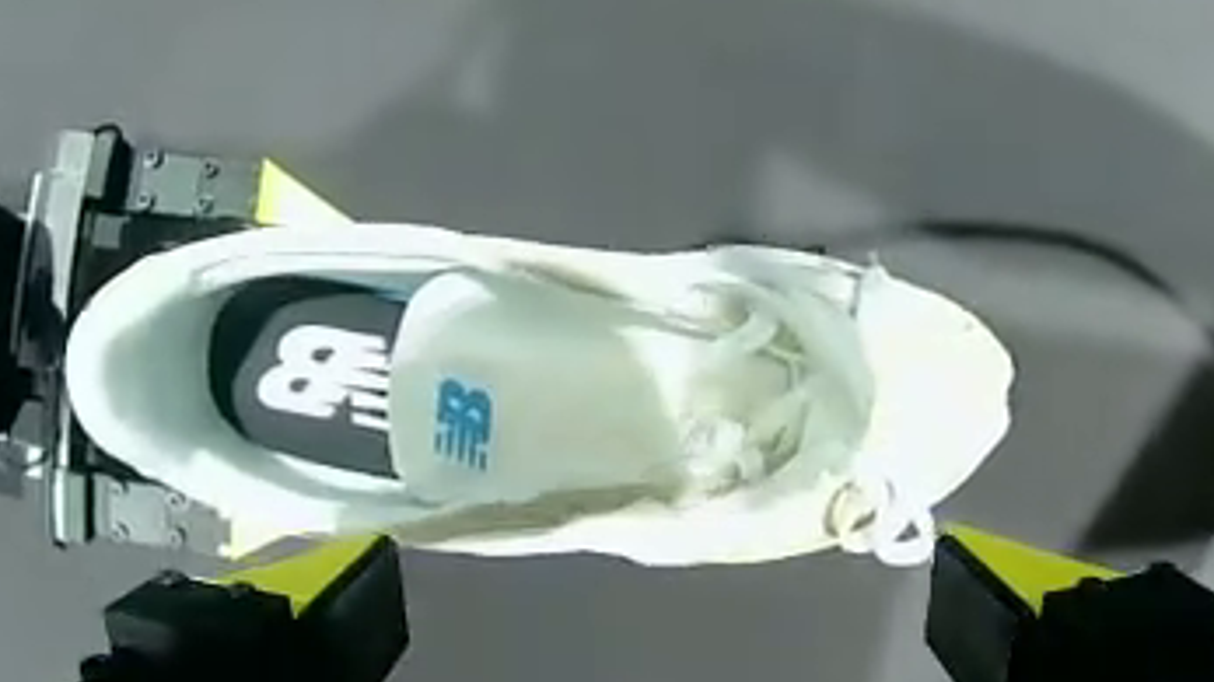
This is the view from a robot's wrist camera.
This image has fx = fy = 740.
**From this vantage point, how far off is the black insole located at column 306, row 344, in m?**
Depth: 0.208 metres.

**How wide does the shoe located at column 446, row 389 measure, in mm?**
Best guess: 78 millimetres.

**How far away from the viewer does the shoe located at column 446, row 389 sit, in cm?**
It's 16.9 centimetres away.

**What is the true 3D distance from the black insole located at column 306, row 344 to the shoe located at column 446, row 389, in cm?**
Estimated: 7.0 centimetres.

